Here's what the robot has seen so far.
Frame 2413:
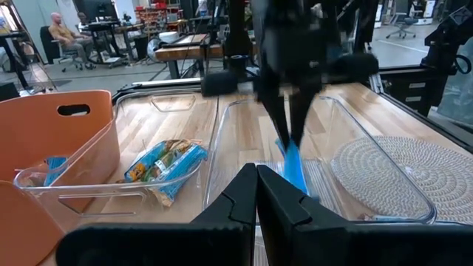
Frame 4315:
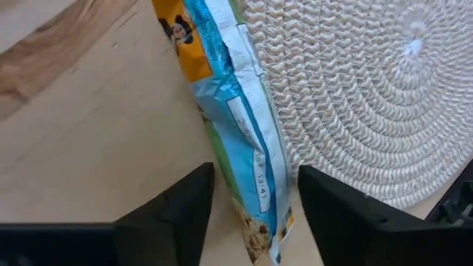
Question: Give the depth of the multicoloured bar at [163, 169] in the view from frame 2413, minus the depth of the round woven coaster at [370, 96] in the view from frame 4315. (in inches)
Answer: 9

